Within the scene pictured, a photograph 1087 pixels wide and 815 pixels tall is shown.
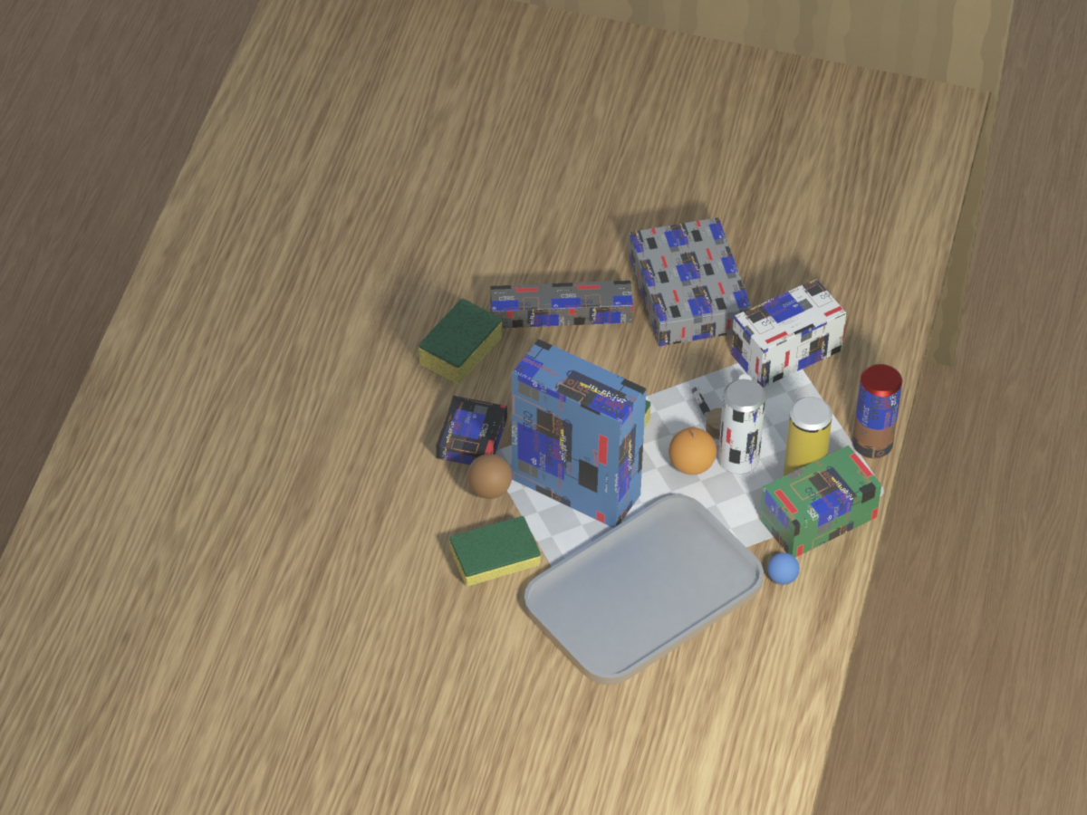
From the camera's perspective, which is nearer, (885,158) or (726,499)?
(726,499)

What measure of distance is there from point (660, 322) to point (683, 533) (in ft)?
1.043

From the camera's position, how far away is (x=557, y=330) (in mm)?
4238

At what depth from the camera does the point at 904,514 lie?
4.808 metres

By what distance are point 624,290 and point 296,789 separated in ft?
2.817

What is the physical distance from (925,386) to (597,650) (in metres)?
1.232

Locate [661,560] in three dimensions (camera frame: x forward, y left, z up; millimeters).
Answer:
(3994, -148, -191)

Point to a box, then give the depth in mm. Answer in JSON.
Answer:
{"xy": [470, 430], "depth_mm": 4093}

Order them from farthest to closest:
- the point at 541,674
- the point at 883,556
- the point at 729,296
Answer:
the point at 883,556 → the point at 729,296 → the point at 541,674

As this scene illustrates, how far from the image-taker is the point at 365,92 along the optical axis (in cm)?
451.6

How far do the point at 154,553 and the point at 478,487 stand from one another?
0.415 metres

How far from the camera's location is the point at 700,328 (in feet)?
13.815

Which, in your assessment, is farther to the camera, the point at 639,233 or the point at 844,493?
the point at 639,233

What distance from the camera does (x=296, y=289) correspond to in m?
4.280

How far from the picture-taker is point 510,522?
4002 millimetres

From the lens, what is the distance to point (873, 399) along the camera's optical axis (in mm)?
4010

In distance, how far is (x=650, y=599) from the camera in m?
3.955

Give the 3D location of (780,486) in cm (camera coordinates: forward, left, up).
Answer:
(398.5, -29.6, -9.9)
